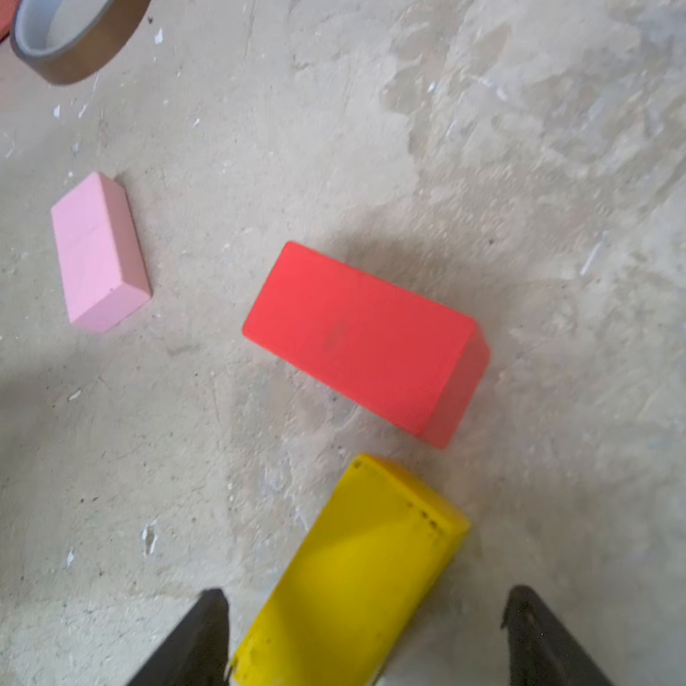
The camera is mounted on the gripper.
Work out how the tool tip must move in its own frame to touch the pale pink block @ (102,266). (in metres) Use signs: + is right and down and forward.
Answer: [-0.102, -0.036, 0.116]
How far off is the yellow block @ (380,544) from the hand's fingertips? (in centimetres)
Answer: 1.4
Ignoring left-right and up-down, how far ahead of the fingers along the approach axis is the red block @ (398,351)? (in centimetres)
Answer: 3.8
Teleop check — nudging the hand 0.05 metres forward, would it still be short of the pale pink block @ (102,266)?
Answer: Yes
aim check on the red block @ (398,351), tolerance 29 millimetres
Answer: No
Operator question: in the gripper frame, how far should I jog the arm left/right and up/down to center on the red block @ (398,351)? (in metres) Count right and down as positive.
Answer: [0.010, -0.039]
